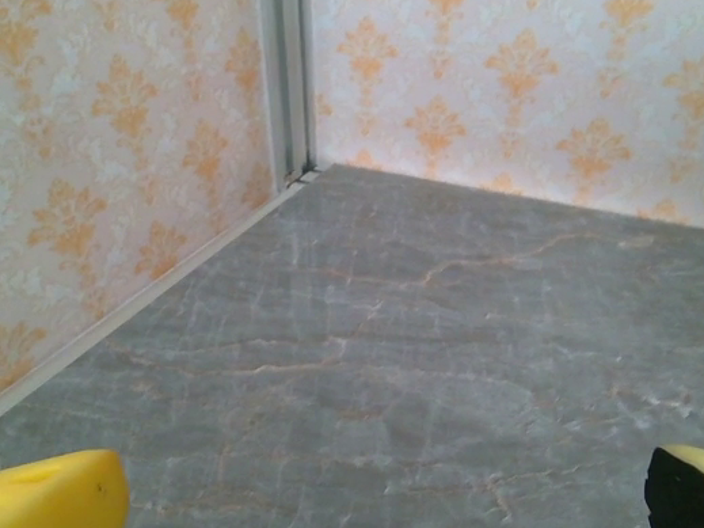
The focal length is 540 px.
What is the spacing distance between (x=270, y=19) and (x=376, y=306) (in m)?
0.309

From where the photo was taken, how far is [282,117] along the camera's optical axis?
53.5 centimetres

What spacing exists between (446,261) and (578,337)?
0.343ft

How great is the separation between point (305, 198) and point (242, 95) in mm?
120

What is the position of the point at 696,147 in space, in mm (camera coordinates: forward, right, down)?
(421, 279, -95)

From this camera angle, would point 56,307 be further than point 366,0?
No

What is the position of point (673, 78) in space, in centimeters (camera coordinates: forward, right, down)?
(40.7, 25.1, -14.5)

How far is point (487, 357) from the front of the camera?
282mm

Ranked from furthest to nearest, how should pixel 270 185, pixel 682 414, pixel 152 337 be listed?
1. pixel 270 185
2. pixel 152 337
3. pixel 682 414

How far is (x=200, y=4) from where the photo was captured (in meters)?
0.419

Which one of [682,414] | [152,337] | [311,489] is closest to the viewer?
[311,489]

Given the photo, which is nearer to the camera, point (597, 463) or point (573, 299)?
point (597, 463)

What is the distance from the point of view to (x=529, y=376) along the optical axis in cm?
26.9

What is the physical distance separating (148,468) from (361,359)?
11.4 centimetres

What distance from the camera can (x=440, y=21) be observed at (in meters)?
0.462

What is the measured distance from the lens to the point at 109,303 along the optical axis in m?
0.396

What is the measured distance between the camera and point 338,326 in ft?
1.008

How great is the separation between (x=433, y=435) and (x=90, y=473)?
177mm

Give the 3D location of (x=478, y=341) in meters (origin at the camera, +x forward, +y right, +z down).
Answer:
(0.295, 0.071, 0.043)

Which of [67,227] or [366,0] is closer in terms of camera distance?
[67,227]

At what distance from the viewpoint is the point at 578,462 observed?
22.4cm

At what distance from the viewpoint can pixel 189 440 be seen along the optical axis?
24.0 centimetres

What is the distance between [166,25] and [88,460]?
37.7 cm
